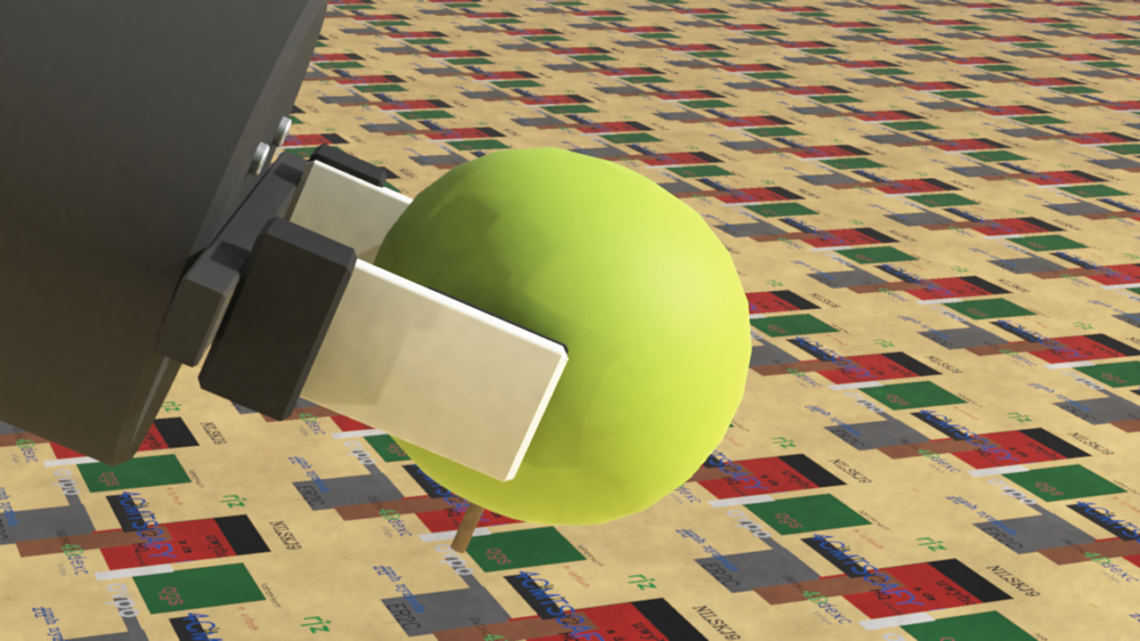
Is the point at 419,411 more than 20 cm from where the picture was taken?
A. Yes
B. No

A

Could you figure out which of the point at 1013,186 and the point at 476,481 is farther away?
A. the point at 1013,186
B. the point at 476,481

A

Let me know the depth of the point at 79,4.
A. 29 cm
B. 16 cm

A

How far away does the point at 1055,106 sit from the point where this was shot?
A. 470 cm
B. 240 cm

B

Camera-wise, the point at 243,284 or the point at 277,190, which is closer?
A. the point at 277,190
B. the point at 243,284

B

